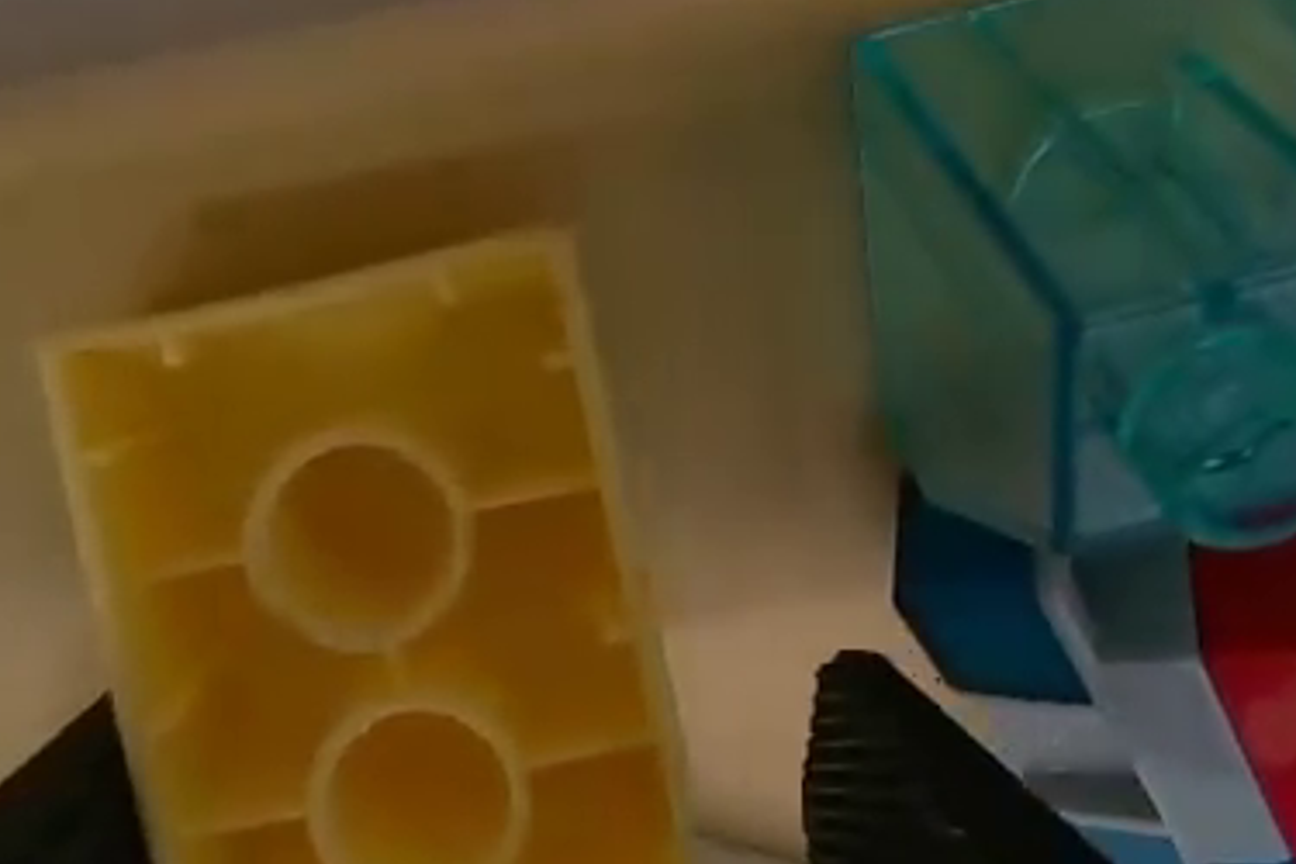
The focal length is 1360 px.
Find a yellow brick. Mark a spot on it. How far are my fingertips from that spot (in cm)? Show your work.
Where the fingertips would meet: pixel (506, 737), depth: about 9.5 cm
Yellow brick: pixel (371, 703), depth: about 7.9 cm
Ahead = object depth - fingertip depth = 7.9 - 9.5 = -1.6 cm
Right of the fingertips: about -0.8 cm
Down from the fingertips: about -0.8 cm
Distance = sqrt(ahead^2 + right^2 + down^2) = sqrt((-1.6)^2 + (-0.8)^2 + (-0.8)^2) = 2.0 cm
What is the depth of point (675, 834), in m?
0.081
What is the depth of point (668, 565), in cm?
10.8
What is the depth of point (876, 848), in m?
0.079
